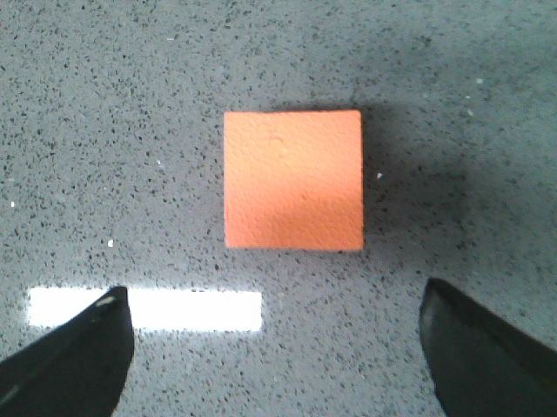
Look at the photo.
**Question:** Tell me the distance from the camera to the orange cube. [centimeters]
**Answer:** 18.7 cm

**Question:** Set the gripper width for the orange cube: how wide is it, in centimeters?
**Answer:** 6.0 cm

